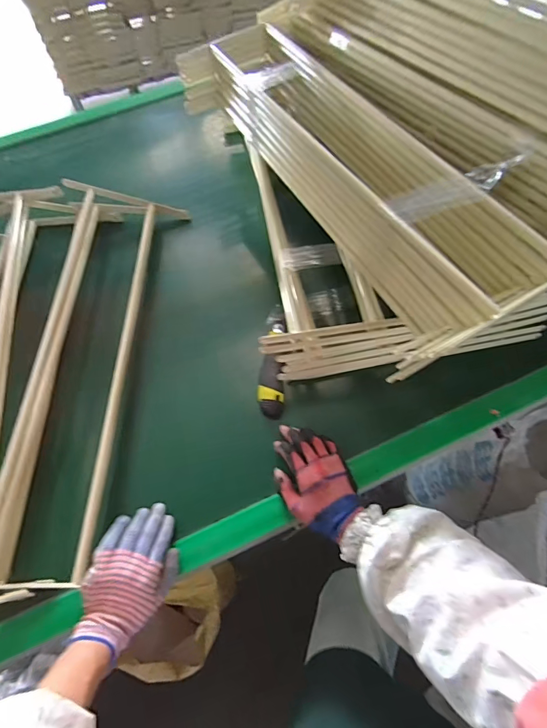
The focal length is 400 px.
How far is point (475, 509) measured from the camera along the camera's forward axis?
1.068 metres

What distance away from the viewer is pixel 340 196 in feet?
1.921

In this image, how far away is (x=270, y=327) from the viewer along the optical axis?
0.710m

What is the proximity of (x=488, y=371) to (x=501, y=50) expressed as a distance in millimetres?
591

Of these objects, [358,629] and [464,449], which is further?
[464,449]

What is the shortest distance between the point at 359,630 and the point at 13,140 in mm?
1305

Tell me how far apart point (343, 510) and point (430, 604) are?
165 mm

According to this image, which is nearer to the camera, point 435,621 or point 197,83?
point 435,621

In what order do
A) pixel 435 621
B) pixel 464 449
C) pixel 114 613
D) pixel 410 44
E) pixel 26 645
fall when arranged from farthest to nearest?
pixel 464 449
pixel 410 44
pixel 26 645
pixel 114 613
pixel 435 621

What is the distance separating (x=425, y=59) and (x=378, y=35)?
0.097m

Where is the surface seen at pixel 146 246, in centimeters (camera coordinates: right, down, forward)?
(-24.6, -22.8, 77.8)

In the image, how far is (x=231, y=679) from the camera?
1.168 m

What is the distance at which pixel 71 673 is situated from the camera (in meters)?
0.404

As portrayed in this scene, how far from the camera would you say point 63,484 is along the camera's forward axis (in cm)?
61.5

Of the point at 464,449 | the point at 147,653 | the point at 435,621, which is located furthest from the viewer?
the point at 464,449

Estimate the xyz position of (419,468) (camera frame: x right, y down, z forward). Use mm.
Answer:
(468, 336, 1278)

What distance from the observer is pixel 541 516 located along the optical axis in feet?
3.005

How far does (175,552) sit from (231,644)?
906 millimetres

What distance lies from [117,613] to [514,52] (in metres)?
0.950

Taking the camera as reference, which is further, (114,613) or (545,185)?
(545,185)

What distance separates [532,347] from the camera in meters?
1.319

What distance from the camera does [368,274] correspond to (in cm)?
59.1

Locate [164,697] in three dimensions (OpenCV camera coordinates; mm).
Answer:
(-312, 956, 1145)
